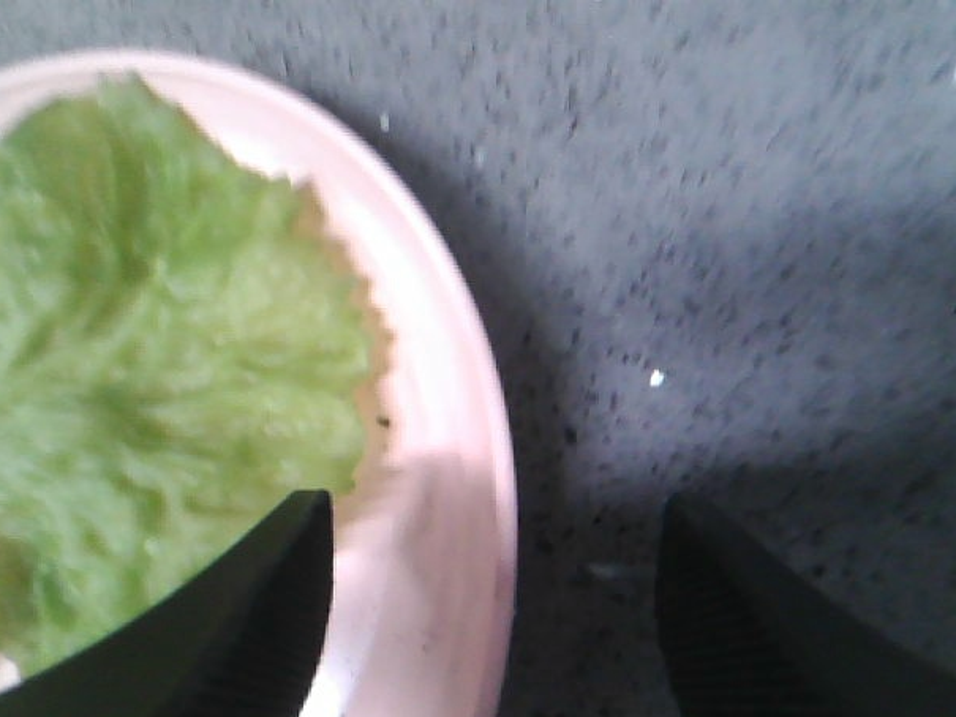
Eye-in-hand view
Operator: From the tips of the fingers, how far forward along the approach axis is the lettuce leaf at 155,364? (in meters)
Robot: About 0.043 m along the axis.
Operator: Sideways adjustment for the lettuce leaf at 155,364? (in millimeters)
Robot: Roughly 67 mm to the left for the lettuce leaf at 155,364.
